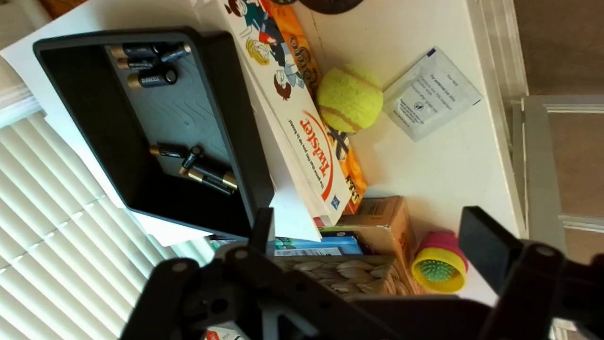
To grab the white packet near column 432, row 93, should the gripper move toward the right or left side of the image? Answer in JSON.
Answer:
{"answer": "right"}
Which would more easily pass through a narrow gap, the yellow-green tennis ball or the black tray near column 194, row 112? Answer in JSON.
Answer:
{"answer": "the yellow-green tennis ball"}
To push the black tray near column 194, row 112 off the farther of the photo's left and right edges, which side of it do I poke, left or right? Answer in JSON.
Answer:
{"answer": "left"}
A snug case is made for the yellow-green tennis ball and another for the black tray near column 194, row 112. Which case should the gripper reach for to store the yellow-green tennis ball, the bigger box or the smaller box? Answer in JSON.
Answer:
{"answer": "the smaller box"}
